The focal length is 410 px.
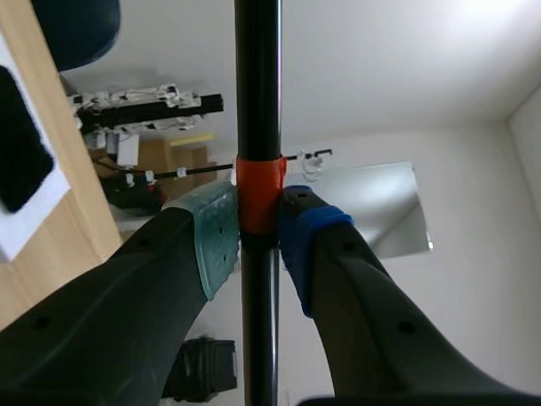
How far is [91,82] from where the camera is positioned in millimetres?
1850

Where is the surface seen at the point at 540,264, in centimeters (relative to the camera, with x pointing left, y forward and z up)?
(-172.8, 247.2, -39.5)

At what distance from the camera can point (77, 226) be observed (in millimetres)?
549

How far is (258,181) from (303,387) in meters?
2.474

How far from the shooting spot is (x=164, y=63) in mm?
1776

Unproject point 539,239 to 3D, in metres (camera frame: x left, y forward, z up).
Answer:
(-1.754, 2.515, -0.241)

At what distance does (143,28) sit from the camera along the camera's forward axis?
157.5cm

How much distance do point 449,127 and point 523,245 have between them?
92.2 centimetres

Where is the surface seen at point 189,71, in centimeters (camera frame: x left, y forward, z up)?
(37.1, 184.6, 60.2)

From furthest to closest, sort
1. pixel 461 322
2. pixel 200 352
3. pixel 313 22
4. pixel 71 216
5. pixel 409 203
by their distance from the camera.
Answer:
pixel 409 203, pixel 461 322, pixel 200 352, pixel 313 22, pixel 71 216

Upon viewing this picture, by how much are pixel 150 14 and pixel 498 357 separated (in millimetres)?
2577

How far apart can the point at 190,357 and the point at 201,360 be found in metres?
0.071

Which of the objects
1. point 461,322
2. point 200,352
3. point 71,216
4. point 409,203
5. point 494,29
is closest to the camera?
point 71,216

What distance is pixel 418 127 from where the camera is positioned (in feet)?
8.697

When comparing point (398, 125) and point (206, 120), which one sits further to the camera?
point (398, 125)

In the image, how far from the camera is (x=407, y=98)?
2.291 meters

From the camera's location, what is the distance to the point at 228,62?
1.811 m

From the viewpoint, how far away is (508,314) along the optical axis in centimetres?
240.5

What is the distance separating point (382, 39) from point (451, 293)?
5.240ft

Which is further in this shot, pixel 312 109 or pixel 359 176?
pixel 359 176

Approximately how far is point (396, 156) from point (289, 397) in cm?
165.0

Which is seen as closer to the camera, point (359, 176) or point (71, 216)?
point (71, 216)

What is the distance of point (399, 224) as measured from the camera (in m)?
2.602
